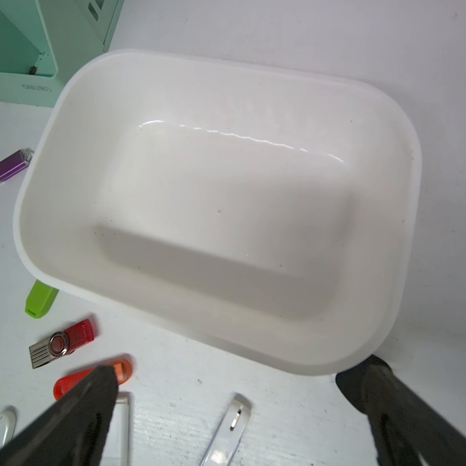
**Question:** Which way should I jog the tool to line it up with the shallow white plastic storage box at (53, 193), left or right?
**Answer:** Left.

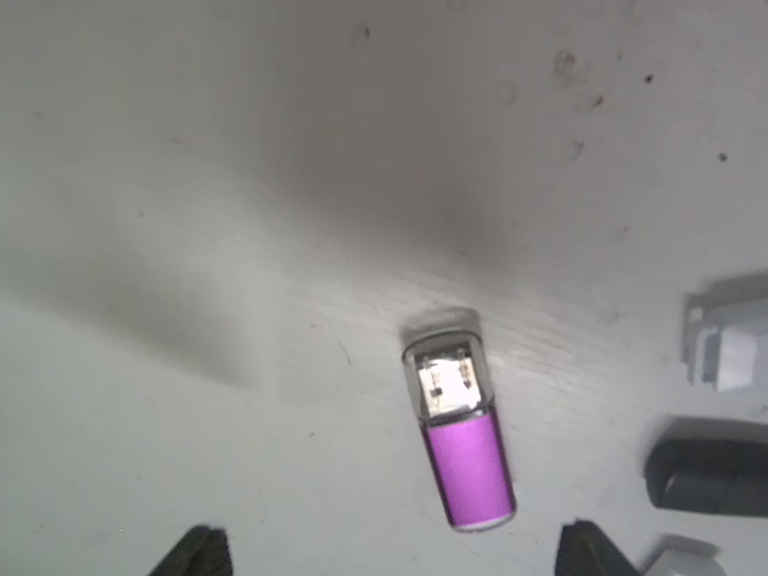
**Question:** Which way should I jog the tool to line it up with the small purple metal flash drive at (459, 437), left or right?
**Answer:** Right.

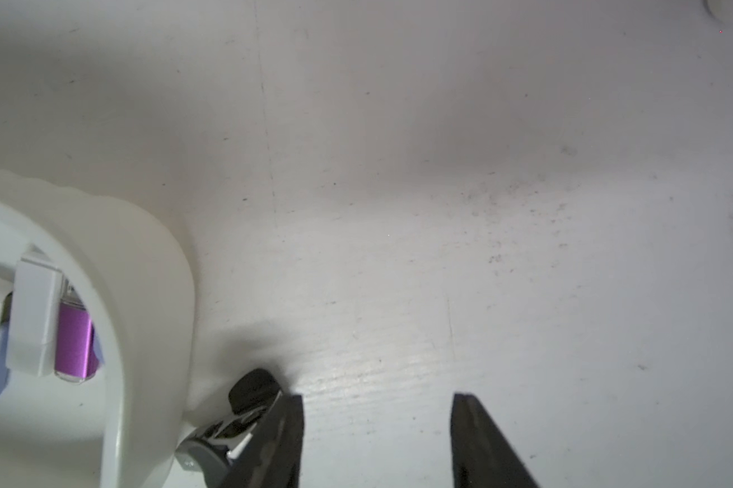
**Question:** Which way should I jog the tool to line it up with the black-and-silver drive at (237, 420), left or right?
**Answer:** Left.

